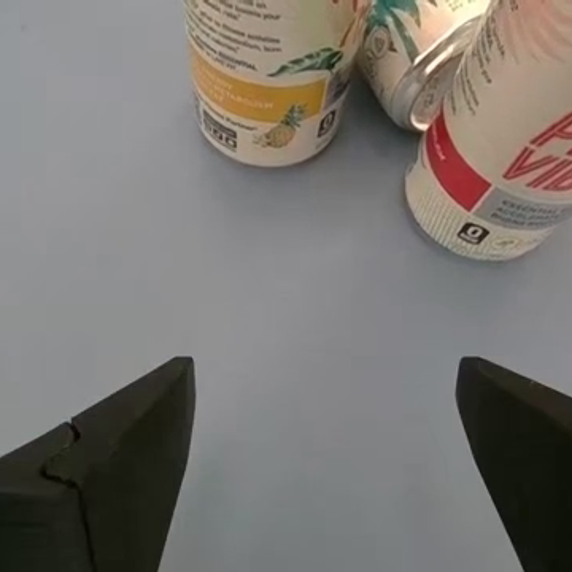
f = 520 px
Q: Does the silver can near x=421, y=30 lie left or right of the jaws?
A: right
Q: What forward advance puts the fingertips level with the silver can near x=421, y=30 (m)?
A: 0.091 m
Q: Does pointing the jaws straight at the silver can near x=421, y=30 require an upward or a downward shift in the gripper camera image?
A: up
